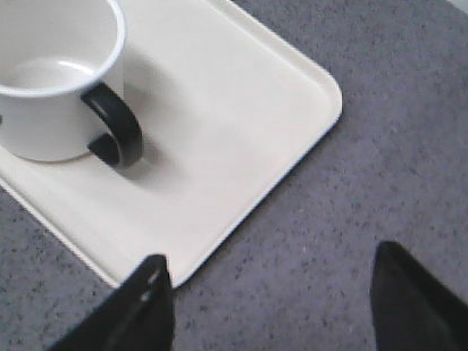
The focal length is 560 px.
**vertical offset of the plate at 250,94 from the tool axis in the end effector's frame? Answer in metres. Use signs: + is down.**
0.045

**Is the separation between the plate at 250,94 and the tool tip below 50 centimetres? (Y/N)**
Y

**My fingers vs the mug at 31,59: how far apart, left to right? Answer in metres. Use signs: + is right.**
-0.165

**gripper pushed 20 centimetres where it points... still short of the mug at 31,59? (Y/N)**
Y

